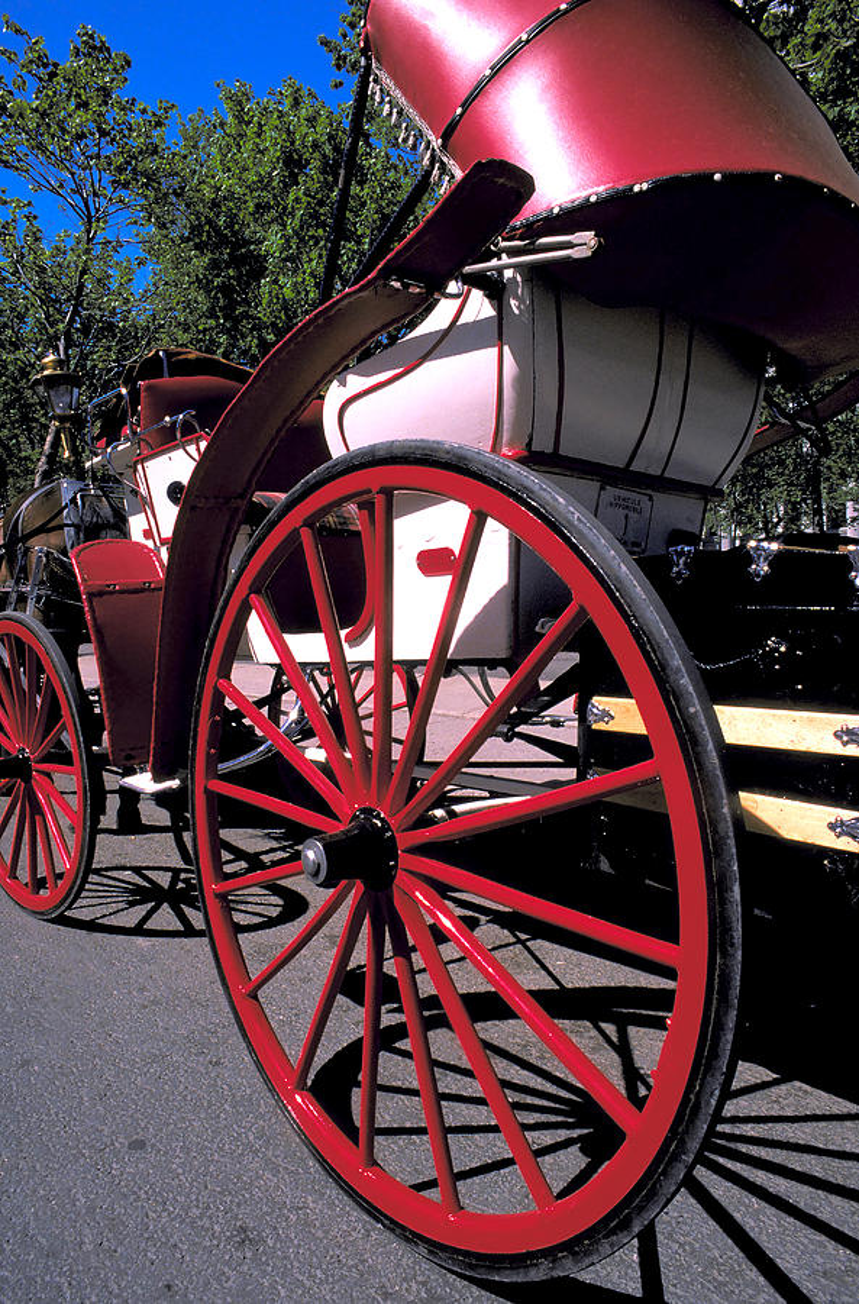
The maximum extent of the red wooden spoke at (474, 1052) is roughly 41 cm.
The distance from the red wooden spoke at (474, 1052) to the curved leather mudguard at (284, 407) is 98 cm.
The z-distance from the camera to the curved leather mudguard at (284, 407) is 164 cm.
Measured from the camera, the red wooden spoke at (474, 1052) is 124 cm away.
